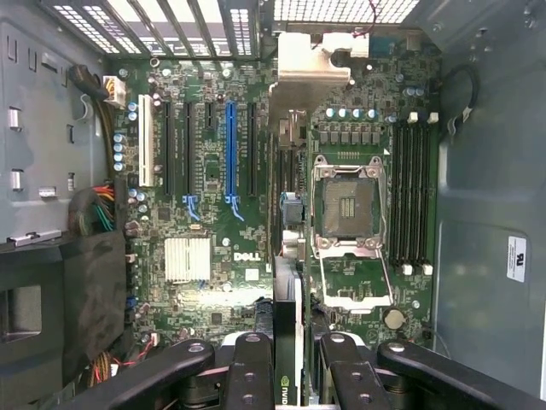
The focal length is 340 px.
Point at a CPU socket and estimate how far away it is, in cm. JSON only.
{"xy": [350, 192], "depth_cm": 33.4}
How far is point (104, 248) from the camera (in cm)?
27.3
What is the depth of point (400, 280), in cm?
34.2
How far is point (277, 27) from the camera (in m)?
0.30
